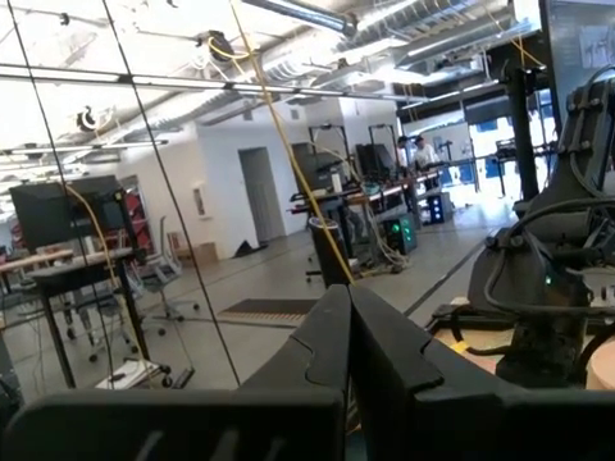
Looking at this photo, what's the depth of the point at <386, 227>? Tell me briefly.
Its depth is about 5.09 m.
camera to the point at <78, 364> distance pls
Tell me briefly.
Depth: 3.40 m.
Does the point at <426, 67> appear deeper in the image than the point at <478, 40>?
yep
distance from camera to the point at <98, 141>? Tell me briefly.
5.42 m or so.
Camera distance of the point at <385, 128>? Tell me briefly.
Estimated at 5.80 m.
Distance of the point at <361, 128> from the lens? Tell me briefly.
About 5.96 m from the camera.
How long would a straight line from the point at <385, 128> to the point at <386, 227> be? Tell me briefly.
About 1.56 m.
